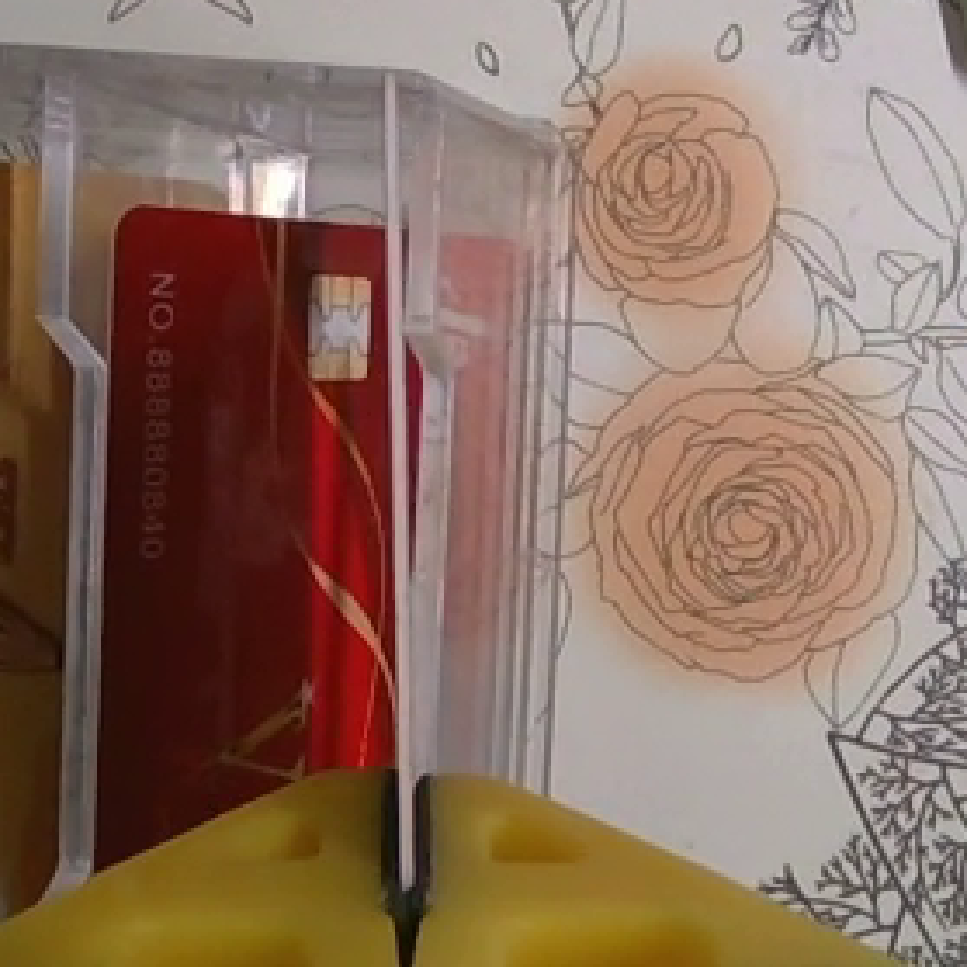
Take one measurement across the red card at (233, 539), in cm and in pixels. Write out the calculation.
Real size ≈ 2.6 cm
Edge pixels: (104, 536), (392, 543)
Size in the image = √((392 - 104)² + (543 - 536)²) = 288 px
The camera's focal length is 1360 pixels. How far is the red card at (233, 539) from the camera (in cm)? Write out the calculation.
Depth = focal length · real size / size in the image = 1360 · 2.6 / 288 = 12.3 cm
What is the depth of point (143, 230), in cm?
12.4
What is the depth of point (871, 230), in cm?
16.7
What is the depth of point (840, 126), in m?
0.167
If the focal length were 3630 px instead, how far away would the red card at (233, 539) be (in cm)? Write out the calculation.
Depth = focal length · real size / size in the image = 3630 · 2.6 / 288 = 32.8 cm
